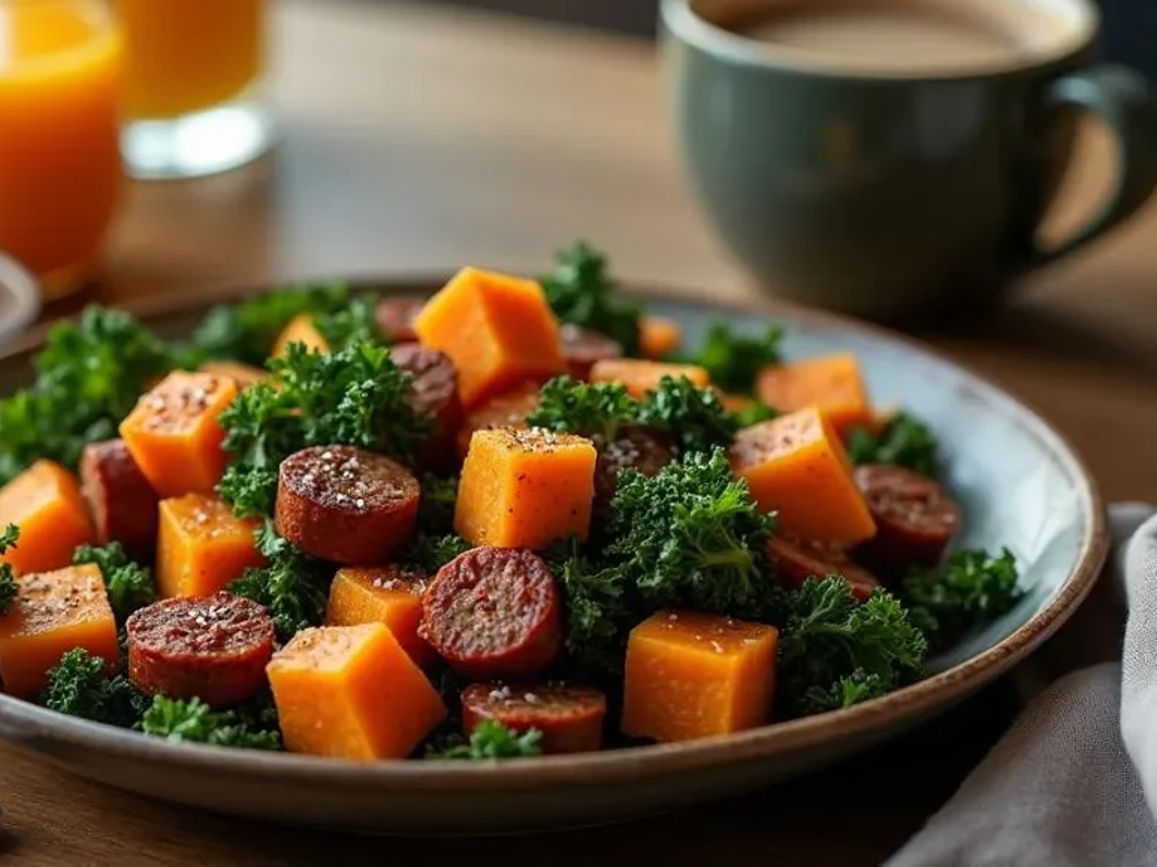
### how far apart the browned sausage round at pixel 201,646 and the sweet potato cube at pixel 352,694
1.6 inches.

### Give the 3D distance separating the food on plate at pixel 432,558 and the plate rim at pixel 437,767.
3.2 inches.

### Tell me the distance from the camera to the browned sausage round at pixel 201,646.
22.3 inches.

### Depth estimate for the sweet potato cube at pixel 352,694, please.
21.3 inches.

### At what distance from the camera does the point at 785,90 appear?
31.2 inches.

